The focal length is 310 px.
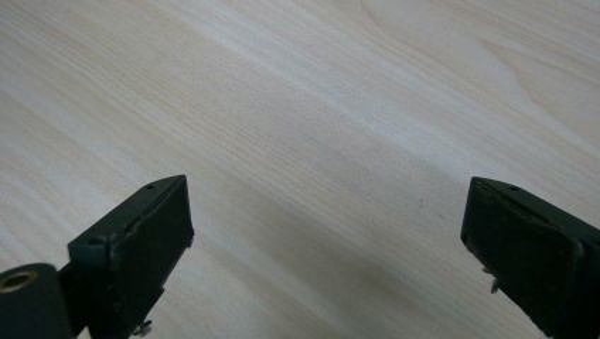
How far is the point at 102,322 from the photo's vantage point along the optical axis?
0.06 meters

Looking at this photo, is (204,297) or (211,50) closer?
(204,297)

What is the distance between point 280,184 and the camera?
0.449ft

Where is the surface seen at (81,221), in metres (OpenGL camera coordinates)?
(-0.097, -0.023, -0.136)

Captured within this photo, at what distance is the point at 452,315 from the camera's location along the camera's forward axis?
121 mm

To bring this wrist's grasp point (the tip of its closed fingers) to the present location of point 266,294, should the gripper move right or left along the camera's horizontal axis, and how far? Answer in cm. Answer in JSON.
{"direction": "left", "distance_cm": 2.2}

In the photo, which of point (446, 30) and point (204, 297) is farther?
point (446, 30)

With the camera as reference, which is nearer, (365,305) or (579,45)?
(365,305)

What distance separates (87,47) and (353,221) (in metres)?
0.16

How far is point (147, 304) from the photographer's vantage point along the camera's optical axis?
7.1cm

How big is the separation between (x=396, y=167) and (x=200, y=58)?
0.360ft

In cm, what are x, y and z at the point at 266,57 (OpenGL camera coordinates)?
(-1.6, 5.7, -15.3)

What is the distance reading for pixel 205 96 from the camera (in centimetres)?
14.9

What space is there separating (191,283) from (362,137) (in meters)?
0.10

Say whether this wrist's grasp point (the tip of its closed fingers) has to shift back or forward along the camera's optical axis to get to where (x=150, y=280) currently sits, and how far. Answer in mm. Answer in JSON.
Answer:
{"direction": "back", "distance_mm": 41}

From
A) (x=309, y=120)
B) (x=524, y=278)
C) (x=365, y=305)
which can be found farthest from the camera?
(x=309, y=120)

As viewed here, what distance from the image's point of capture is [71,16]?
0.16 metres

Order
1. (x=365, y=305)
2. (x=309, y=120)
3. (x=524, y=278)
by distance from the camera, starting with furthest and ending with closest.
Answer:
1. (x=309, y=120)
2. (x=365, y=305)
3. (x=524, y=278)

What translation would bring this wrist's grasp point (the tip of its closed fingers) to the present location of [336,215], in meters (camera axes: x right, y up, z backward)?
(0.007, -0.011, -0.020)

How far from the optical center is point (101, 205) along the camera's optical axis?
137 mm

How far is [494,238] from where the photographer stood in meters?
0.08

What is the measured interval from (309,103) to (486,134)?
0.08m

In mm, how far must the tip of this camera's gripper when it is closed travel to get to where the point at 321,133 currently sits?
39

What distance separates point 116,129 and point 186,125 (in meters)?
0.03

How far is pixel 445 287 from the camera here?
0.406 ft

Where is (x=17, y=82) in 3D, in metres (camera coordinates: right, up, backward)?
(-0.142, 0.045, -0.155)

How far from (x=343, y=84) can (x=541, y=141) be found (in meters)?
0.09
